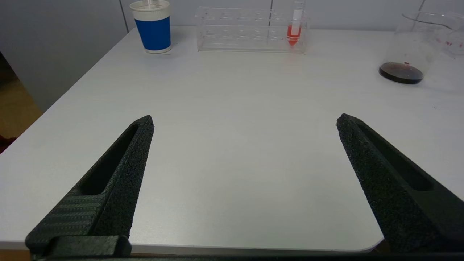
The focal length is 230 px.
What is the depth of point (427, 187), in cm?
7.7
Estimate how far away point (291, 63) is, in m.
0.482
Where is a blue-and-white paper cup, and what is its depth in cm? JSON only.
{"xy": [152, 18], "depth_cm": 45.4}
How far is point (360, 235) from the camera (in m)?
0.215
